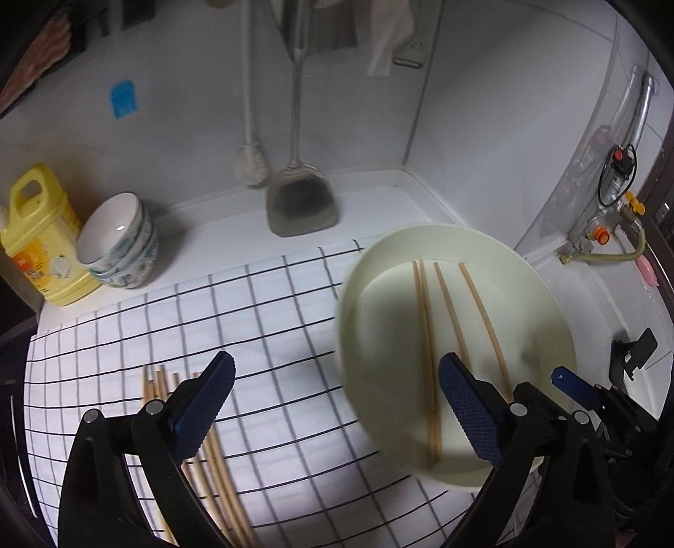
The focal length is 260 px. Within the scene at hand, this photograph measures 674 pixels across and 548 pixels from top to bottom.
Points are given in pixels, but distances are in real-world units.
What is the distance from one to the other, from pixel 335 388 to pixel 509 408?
20.3 centimetres

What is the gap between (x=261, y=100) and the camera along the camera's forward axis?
0.858 feet

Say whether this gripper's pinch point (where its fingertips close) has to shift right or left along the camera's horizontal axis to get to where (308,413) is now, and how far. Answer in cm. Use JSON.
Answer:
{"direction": "left", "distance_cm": 2.8}

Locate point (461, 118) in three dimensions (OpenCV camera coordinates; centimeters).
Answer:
(18.3, -24.0, 29.2)

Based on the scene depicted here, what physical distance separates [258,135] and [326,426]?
1.185 ft

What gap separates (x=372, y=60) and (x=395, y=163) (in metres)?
0.247

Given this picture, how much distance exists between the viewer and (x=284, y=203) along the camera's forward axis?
0.314 m

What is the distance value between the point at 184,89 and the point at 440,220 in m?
0.425

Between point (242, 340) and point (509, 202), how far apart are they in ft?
1.216

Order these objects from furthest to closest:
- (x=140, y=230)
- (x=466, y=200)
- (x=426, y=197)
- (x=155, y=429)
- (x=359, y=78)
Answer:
(x=426, y=197) → (x=466, y=200) → (x=359, y=78) → (x=140, y=230) → (x=155, y=429)

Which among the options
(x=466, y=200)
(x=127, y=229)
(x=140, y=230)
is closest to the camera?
(x=127, y=229)

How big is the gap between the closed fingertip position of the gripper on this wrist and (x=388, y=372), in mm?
129

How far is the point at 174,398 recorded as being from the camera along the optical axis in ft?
0.224

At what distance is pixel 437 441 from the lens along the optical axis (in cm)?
19.5

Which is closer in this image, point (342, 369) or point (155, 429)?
point (155, 429)

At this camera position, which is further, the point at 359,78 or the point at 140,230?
the point at 359,78

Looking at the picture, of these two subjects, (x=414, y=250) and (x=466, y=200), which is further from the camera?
(x=466, y=200)

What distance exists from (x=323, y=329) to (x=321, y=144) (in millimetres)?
273

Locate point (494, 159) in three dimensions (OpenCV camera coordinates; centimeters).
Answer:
(21.2, -16.5, 27.1)

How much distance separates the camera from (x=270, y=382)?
242mm

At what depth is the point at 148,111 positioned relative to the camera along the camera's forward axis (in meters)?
0.199

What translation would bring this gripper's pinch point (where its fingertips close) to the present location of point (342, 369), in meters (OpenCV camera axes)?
(0.004, 0.029, 0.050)

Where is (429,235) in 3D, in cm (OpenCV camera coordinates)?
(11.1, -5.5, 29.6)

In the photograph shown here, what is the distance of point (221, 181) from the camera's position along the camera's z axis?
33.6 cm

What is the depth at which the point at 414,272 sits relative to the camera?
310mm

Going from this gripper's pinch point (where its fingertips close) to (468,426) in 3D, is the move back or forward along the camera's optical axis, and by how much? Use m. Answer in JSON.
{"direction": "back", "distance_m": 0.056}

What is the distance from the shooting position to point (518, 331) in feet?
0.902
